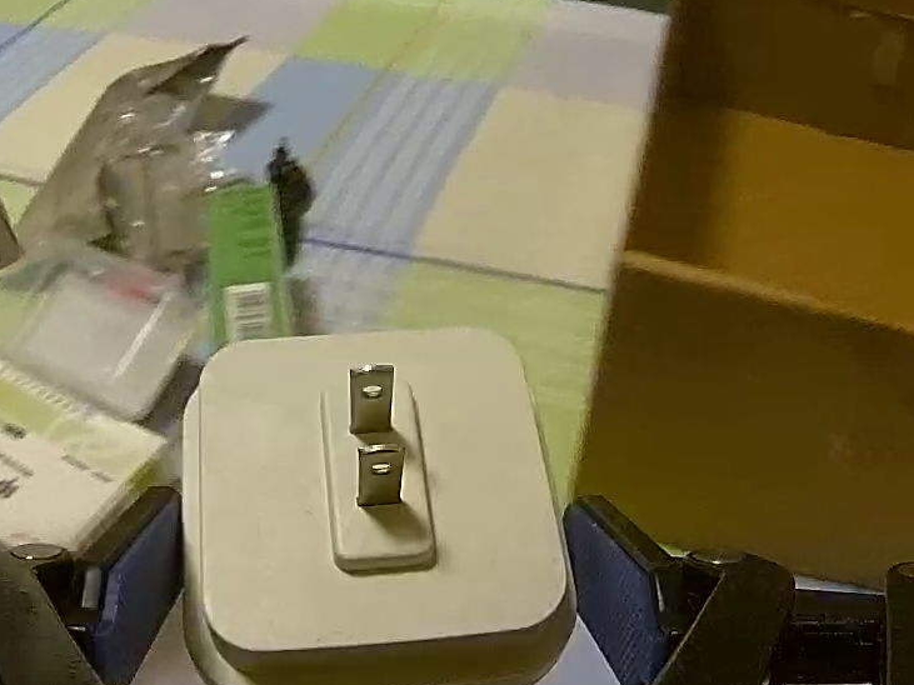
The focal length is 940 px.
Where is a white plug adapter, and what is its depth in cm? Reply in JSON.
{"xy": [374, 548], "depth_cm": 11.8}
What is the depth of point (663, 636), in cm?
9.2
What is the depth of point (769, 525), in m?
0.306
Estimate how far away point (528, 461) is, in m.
0.130
